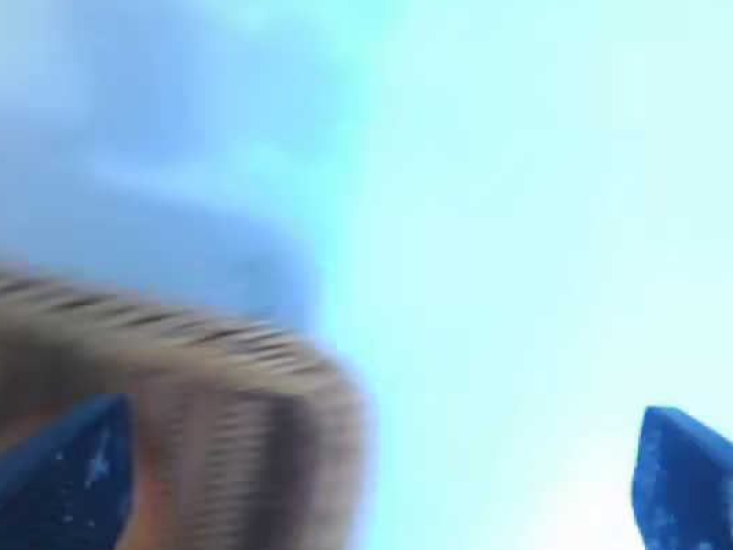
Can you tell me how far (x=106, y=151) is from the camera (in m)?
0.322

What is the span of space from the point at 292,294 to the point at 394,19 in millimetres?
135

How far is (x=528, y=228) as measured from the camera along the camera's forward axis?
1.047 ft

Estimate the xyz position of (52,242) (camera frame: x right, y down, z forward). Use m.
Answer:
(-0.140, -0.015, 0.322)

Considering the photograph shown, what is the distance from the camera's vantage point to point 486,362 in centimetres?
31.8

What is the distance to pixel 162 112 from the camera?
322 mm

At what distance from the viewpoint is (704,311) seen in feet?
1.034

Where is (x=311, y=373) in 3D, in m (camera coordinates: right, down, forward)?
(-0.024, 0.043, 0.306)

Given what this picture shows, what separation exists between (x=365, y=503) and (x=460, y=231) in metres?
0.130

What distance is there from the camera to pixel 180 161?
322 millimetres

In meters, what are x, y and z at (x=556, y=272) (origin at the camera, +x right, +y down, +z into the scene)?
(0.086, -0.001, 0.318)

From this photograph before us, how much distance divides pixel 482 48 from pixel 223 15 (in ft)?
0.390

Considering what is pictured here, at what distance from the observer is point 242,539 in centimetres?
31.1

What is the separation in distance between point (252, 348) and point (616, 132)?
0.189 metres

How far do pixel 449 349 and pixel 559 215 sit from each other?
79 millimetres

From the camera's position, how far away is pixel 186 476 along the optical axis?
12.26 inches

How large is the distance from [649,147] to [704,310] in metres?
0.077

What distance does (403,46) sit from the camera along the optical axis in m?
0.324
